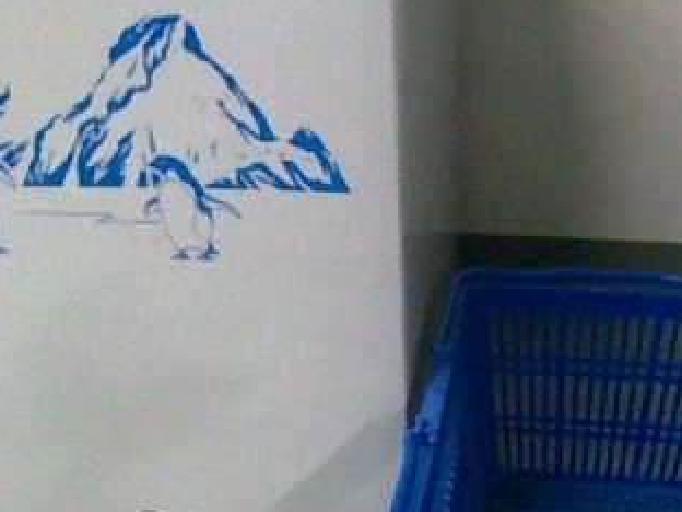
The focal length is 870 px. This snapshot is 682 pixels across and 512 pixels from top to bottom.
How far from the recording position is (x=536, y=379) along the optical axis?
0.875 m

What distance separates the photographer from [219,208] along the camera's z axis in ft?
2.171

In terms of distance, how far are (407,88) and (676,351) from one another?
39.6 cm

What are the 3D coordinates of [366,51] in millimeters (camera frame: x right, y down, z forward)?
(19, -135, 599)

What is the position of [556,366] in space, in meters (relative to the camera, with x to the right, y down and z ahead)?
(0.220, 0.112, 0.865)

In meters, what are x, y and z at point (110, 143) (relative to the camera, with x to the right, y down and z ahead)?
(-0.161, -0.078, 0.655)

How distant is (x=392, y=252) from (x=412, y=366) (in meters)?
0.119

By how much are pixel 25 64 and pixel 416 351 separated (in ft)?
1.207

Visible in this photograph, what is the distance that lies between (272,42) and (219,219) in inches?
5.36

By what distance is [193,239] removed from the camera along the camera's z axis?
67.5cm

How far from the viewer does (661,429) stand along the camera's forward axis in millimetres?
866

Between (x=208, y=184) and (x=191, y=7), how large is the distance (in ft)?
0.398

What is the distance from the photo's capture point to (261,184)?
2.127 ft

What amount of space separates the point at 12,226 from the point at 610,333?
542 mm

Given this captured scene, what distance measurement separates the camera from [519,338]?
861mm

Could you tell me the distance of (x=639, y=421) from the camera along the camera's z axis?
86.9cm

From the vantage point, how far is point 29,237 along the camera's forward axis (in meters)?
0.698

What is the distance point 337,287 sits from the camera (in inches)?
26.45
